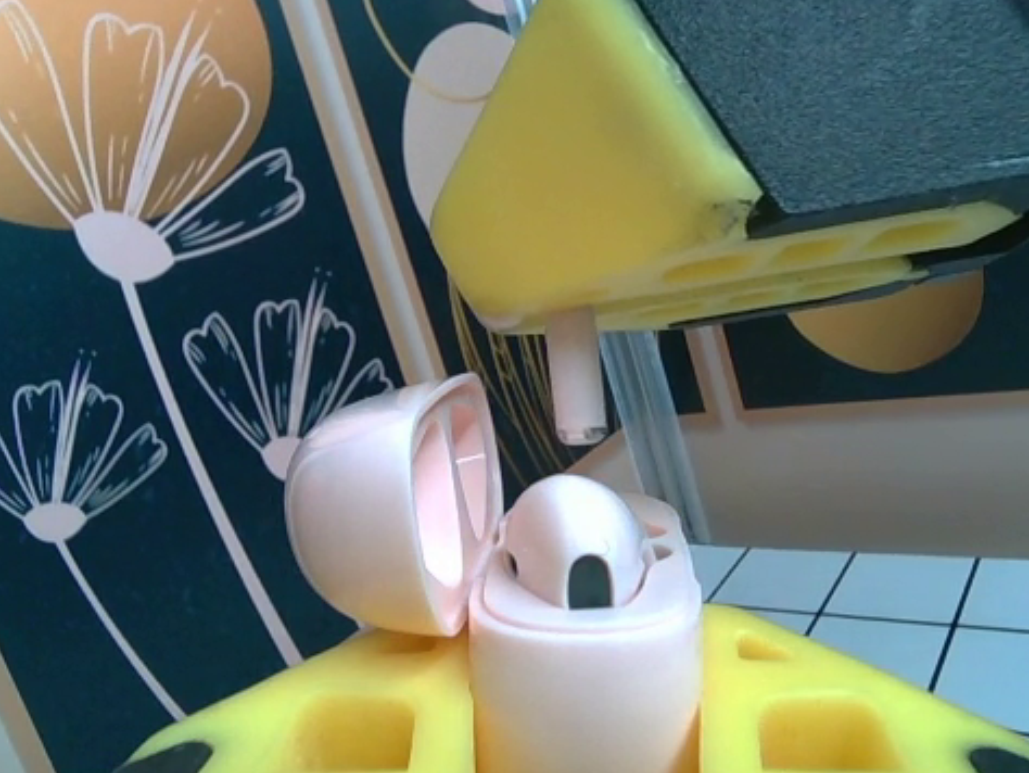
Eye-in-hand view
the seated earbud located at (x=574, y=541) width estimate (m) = 0.012
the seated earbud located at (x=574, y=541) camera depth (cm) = 7.0
